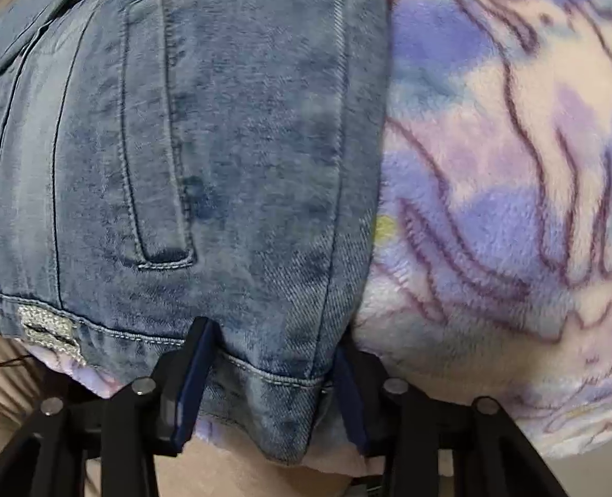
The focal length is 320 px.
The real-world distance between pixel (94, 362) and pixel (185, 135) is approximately 13.1 cm.
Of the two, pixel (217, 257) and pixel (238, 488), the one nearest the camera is pixel (217, 257).
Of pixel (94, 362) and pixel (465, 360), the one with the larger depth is pixel (94, 362).
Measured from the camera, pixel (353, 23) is 8.0 cm away.
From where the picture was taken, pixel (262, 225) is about 9.3 cm away.
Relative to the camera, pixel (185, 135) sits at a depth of 10.0 cm.
